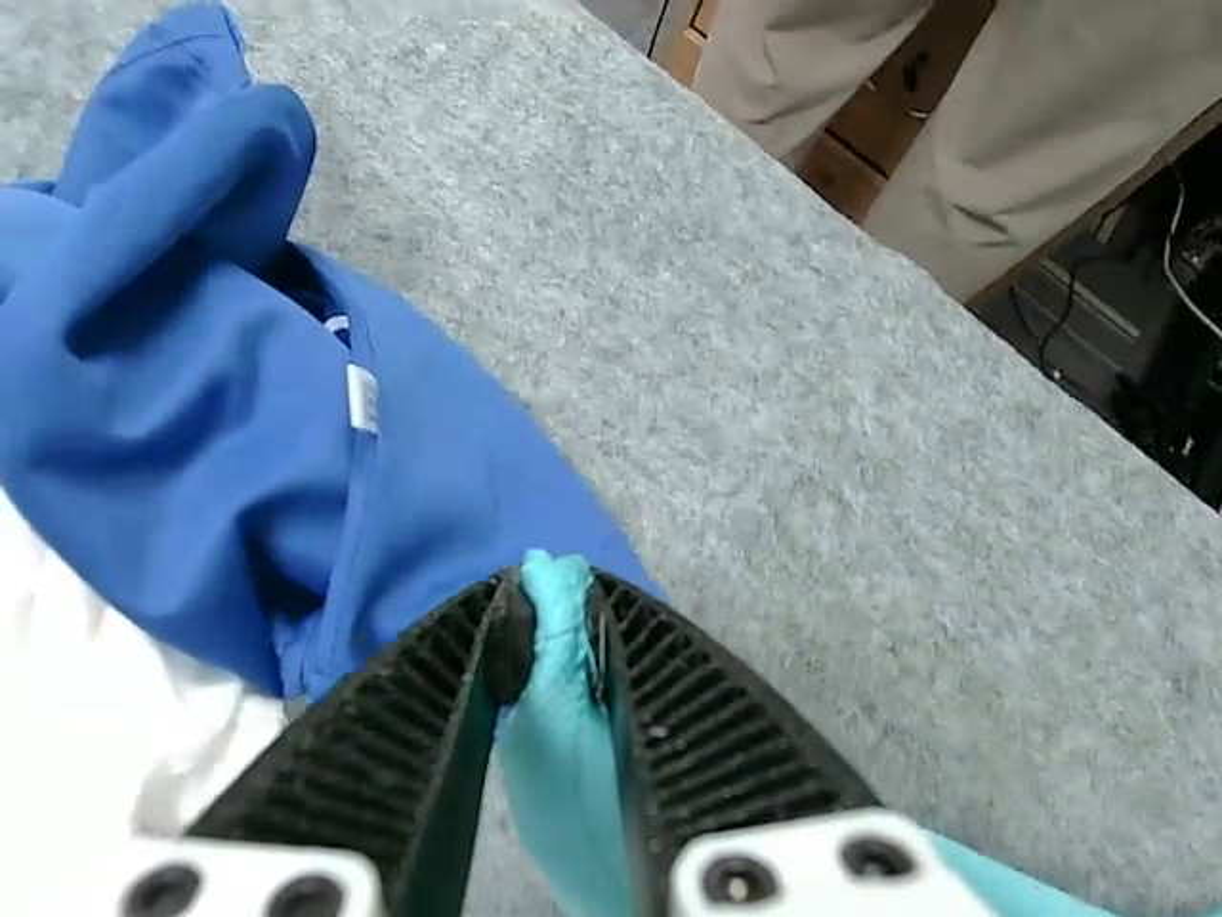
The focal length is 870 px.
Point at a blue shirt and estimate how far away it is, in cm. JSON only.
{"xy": [193, 423], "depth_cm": 18.3}
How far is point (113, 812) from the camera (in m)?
0.18
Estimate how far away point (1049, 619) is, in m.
0.28
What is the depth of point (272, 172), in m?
0.21
